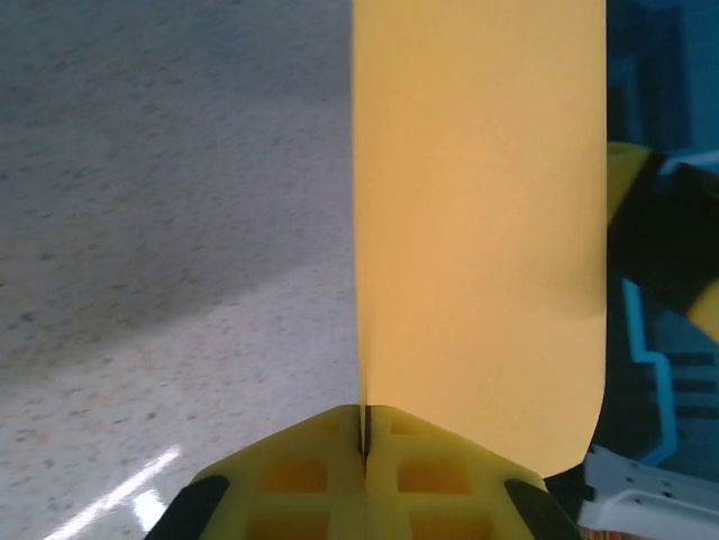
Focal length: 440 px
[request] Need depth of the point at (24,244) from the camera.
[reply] Roughly 180 mm
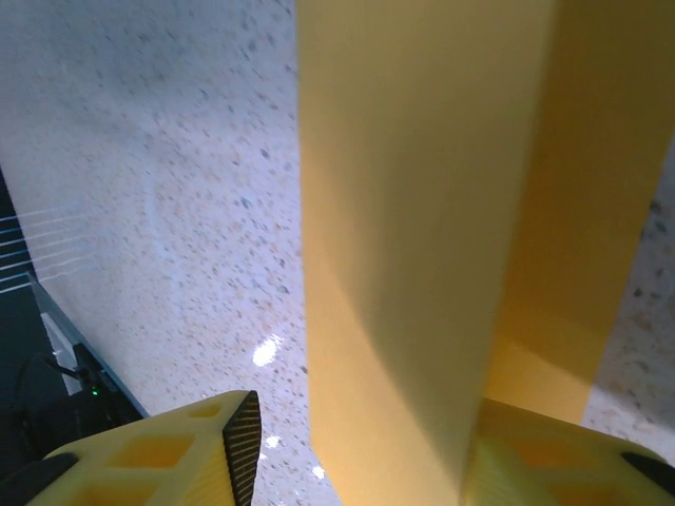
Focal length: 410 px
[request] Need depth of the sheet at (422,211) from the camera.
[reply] Roughly 97 mm
